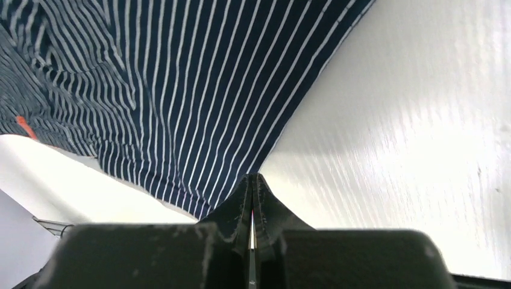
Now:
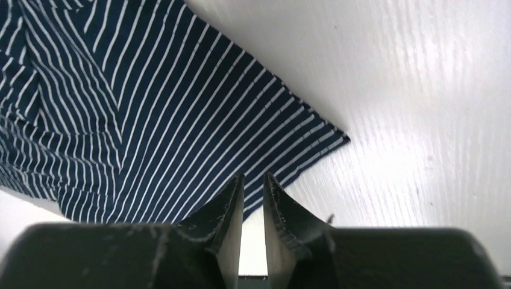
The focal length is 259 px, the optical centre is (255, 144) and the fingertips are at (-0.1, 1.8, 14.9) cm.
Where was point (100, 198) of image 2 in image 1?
[128, 149]
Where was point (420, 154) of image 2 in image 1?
[489, 124]
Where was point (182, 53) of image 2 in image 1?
out of view
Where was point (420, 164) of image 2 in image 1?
[488, 137]
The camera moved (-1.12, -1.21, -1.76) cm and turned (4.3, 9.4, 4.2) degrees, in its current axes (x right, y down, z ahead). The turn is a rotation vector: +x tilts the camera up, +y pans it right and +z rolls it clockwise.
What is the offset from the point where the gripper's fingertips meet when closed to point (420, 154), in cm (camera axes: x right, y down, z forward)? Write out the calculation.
Same point in image 1: (489, 124)
Lens distortion: small
Corrected for the turn = (489, 124) rotated by (-4.3, -9.4, -4.2) degrees = (419, 131)
Parallax in y = 131 - 154 = -23 px
Pixels from centre = 131 - 144 = -13 px
Depth = (focal length * move down - pixels from centre * move ahead) / parallax = (259 * (-1.21) - (-13) * (-1.76)) / (-23) = (-313.39 - 22.88) / (-23) = -336.27 / (-23) = 14.6 cm
Right of the camera = (x - centre x) * depth / focal length = (420 - 255) * 14.6 / 259 = 9.3 cm
Down from the camera = (y - centre y) * depth / focal length = (154 - 144) * 14.6 / 259 = 0.6 cm
Offset = (right, down, depth) - fingertips = (9.3, 0.6, 14.6) - (-0.1, 1.8, 14.9) = (9.4, -1.2, -0.3) cm
Between the fingers? no
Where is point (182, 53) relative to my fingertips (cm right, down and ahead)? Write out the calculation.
Same point in image 1: out of view, so can't triangulate
Depth ≈ 13.5 cm
Right of the camera = (x - centre x) * depth / focal length = (182 - 255) * 13.5 / 259 = -3.8 cm
Down from the camera = (y - centre y) * depth / focal length = (53 - 144) * 13.5 / 259 = -4.7 cm
Offset = (right, down, depth) - fingertips = (-3.8, -4.7, 13.5) - (-0.1, 1.8, 14.9) = (-3.7, -6.5, -1.4) cm
Between the fingers? no
